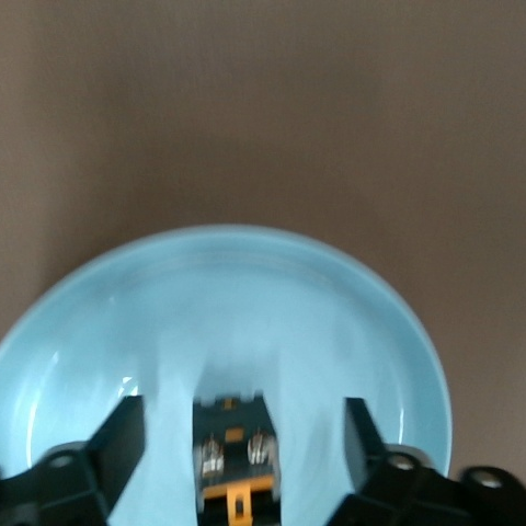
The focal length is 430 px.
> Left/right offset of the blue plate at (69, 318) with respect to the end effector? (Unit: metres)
Left by 0.062 m.
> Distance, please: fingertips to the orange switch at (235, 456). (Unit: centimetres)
Approximately 1.9 cm.
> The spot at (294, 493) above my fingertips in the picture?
No.
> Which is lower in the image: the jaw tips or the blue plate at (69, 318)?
The jaw tips.
